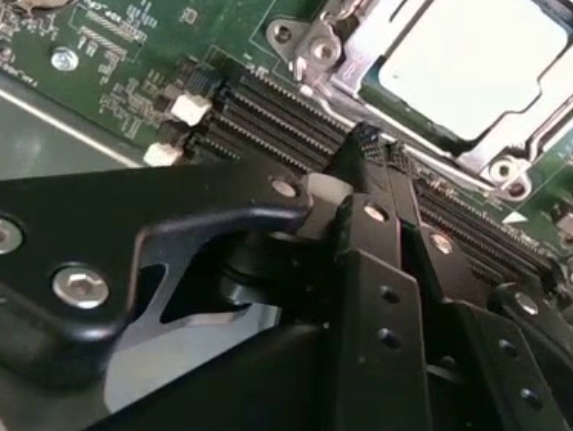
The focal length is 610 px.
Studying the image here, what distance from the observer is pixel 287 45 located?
181 mm

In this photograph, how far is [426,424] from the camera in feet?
0.23

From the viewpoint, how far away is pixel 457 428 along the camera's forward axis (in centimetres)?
8.0

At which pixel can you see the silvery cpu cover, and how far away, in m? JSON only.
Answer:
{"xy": [348, 0], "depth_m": 0.165}

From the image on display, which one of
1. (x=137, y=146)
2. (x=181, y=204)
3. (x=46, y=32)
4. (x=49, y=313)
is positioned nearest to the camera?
(x=49, y=313)

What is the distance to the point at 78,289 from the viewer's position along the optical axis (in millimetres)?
72

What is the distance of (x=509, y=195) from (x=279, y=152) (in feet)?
0.26

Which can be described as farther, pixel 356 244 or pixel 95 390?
pixel 356 244

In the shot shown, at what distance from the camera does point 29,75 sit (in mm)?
199

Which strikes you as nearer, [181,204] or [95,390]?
[95,390]

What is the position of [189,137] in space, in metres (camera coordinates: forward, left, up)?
(0.194, 0.030, 0.025)

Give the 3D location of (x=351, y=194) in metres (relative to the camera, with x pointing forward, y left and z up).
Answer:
(0.121, -0.013, 0.004)

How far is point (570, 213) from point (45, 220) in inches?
6.80

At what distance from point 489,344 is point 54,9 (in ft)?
0.51

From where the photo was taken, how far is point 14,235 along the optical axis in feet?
0.24

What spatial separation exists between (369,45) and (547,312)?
9.2 cm

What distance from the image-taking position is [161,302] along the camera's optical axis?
0.10 meters

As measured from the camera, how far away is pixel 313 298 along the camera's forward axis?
0.345ft
